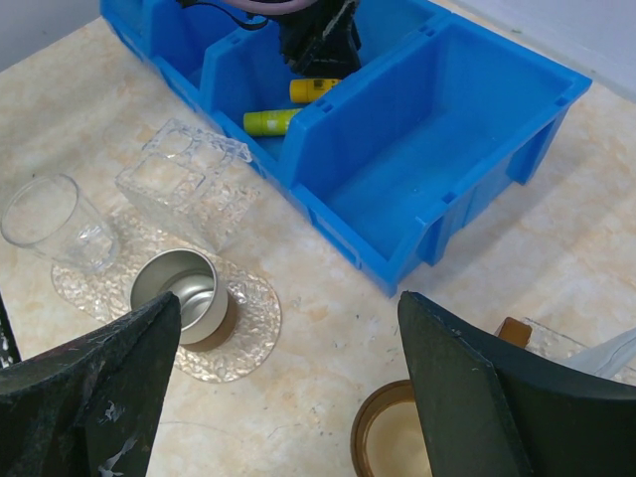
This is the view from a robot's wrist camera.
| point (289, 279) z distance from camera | 439 mm. |
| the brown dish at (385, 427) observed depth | 286 mm. |
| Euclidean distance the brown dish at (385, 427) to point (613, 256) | 283 mm. |
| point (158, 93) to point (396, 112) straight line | 354 mm. |
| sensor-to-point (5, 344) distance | 445 mm. |
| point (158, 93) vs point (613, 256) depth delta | 203 mm. |
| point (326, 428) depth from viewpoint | 366 mm. |
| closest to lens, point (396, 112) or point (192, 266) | Point (192, 266). |
